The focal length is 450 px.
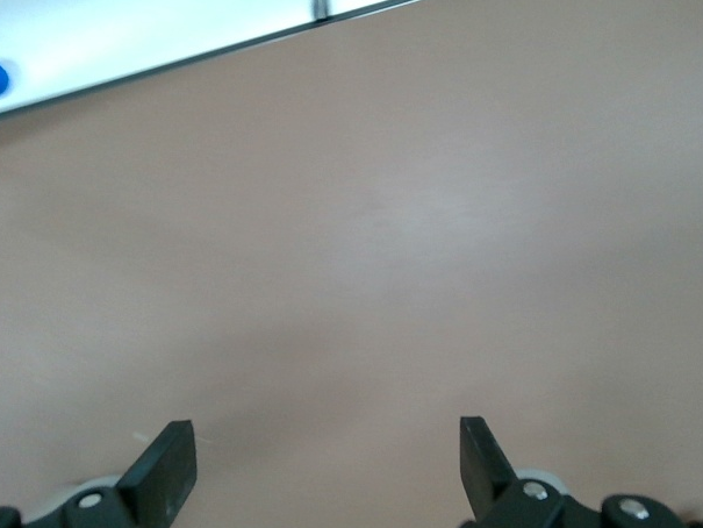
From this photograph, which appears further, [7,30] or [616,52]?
[616,52]

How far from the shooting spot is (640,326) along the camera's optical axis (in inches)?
19.82

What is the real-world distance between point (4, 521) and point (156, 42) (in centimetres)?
50.2

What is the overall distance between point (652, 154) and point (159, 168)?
55.7cm

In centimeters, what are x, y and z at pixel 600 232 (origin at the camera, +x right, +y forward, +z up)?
(28.4, 50.5, 3.7)

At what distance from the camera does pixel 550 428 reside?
1.619ft

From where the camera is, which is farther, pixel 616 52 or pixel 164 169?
pixel 616 52

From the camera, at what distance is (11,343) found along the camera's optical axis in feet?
1.530

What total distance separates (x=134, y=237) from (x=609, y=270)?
1.725 ft

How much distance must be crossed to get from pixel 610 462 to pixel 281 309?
40.4 centimetres

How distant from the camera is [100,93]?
18.98 inches

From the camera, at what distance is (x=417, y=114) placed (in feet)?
1.637

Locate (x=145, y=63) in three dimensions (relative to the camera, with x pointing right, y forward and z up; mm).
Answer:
(-222, 485, 217)

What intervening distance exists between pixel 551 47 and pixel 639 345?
35.7 centimetres

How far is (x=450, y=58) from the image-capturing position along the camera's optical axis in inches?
19.82

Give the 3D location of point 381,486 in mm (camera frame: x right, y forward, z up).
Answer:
(33, 482, -239)

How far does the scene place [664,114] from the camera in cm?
51.5

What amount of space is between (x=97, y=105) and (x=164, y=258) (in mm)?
180

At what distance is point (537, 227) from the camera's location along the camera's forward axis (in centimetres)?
50.2

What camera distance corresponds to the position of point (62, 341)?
0.470 m

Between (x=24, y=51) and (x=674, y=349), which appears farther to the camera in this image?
(x=674, y=349)
